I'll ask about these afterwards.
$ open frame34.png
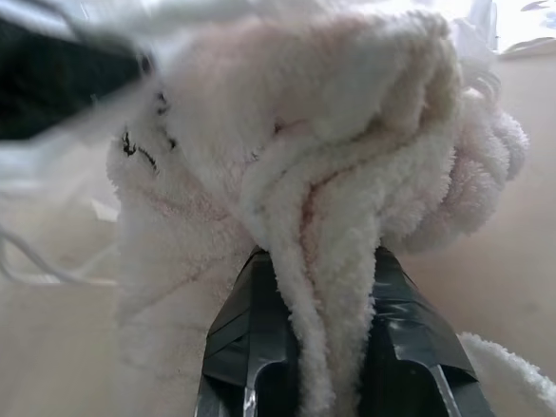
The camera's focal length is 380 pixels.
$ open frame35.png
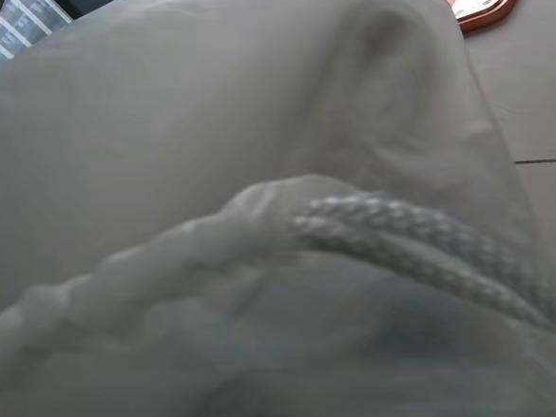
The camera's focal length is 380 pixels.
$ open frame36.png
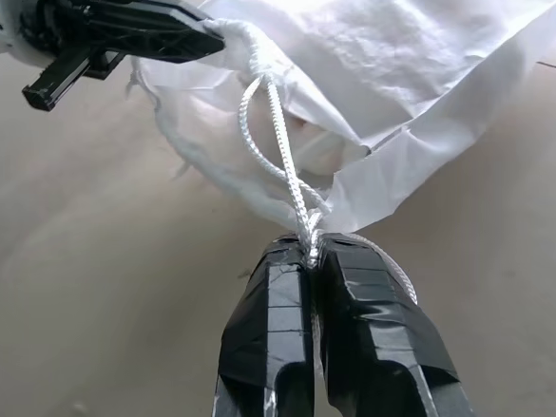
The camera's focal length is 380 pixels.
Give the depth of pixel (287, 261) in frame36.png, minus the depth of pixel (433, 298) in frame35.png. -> -6.7cm
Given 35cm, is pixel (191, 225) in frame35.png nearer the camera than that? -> yes
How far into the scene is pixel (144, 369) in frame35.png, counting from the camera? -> 15.3cm
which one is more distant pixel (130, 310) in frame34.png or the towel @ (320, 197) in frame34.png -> pixel (130, 310) in frame34.png
